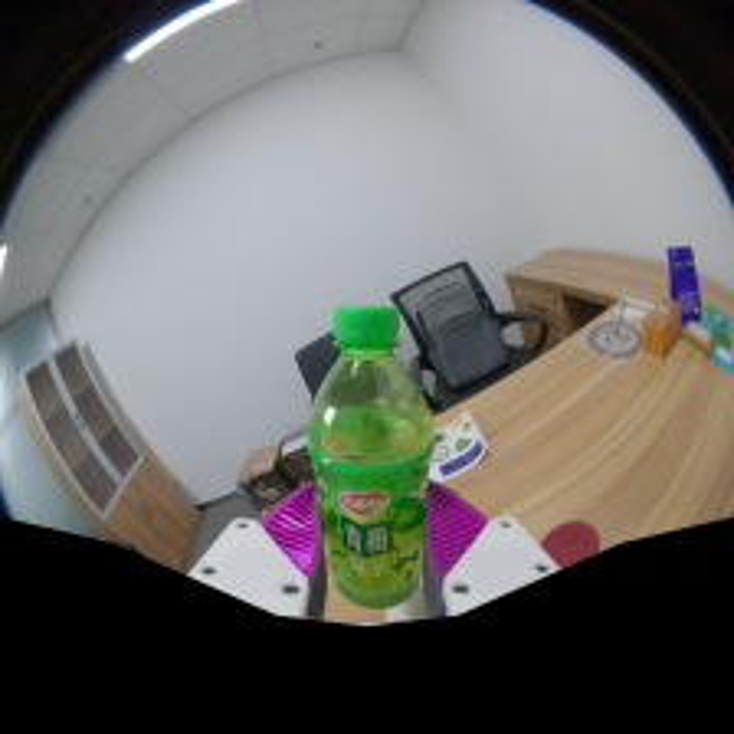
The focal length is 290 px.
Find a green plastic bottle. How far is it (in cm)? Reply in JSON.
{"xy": [371, 466], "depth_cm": 9.0}
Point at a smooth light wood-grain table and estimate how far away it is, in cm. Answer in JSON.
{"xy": [591, 411], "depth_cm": 38.5}
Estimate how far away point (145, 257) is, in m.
1.297
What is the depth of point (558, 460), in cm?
35.4
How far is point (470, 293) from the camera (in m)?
1.151
